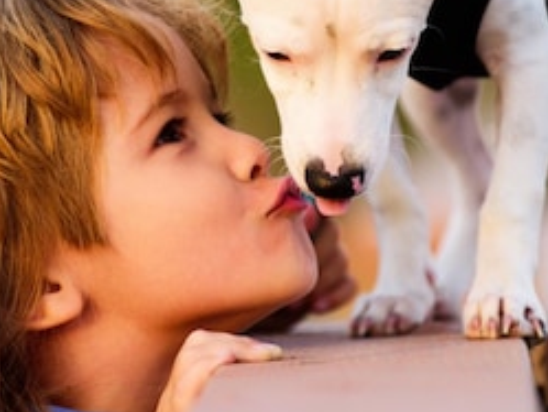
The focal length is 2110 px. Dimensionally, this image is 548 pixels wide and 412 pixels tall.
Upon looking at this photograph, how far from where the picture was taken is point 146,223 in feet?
8.11

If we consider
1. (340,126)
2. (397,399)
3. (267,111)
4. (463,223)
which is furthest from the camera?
(267,111)

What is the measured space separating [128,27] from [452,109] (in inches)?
30.0

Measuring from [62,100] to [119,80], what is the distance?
0.08 meters

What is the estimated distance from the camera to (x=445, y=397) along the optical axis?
1.72 metres

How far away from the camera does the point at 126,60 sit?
2544 millimetres

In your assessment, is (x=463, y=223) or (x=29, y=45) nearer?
(x=29, y=45)

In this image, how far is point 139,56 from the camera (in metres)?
2.54

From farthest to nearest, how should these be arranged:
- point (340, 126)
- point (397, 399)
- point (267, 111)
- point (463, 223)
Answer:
point (267, 111) → point (463, 223) → point (340, 126) → point (397, 399)

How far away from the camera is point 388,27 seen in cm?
240

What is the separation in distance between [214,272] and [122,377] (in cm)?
22

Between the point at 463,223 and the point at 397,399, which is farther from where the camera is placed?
the point at 463,223

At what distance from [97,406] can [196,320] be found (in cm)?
17

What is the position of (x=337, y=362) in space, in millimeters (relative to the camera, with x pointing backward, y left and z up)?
(-2046, -62, -151)

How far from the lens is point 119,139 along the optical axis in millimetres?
2494

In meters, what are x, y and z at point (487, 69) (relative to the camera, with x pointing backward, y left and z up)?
(-2.64, -0.27, 0.17)

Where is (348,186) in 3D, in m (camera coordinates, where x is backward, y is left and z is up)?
(-2.34, -0.08, 0.02)

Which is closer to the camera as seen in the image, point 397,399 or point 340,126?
point 397,399

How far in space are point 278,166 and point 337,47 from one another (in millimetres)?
988

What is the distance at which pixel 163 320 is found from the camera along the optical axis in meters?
2.51

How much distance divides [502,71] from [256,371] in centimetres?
73

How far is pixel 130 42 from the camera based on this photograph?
2.54m

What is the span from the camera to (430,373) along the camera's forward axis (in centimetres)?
190
